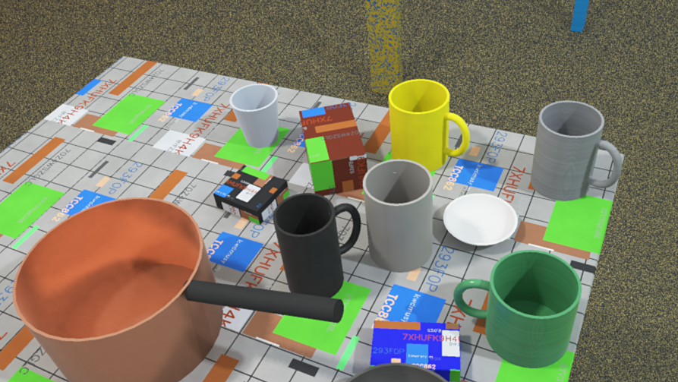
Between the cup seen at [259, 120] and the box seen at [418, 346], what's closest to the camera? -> box
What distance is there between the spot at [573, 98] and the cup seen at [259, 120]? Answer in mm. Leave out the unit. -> 1568
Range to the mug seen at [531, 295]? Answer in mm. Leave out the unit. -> 728
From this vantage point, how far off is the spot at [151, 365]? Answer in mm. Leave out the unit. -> 666
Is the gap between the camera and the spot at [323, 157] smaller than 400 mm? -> no
